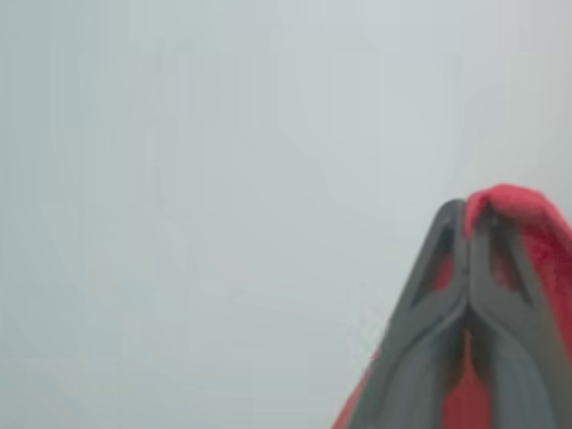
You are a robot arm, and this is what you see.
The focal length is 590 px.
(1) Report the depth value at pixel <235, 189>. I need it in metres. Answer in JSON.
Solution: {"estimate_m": 0.550}
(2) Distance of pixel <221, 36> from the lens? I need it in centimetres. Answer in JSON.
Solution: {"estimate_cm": 52.6}
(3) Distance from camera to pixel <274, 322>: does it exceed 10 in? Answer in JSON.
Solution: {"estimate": true}
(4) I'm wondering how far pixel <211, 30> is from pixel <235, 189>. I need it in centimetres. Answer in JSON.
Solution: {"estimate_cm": 13.8}
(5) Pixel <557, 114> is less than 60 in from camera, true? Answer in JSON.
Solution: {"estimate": true}
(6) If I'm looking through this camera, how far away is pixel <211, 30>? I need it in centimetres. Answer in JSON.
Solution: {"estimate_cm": 52.2}
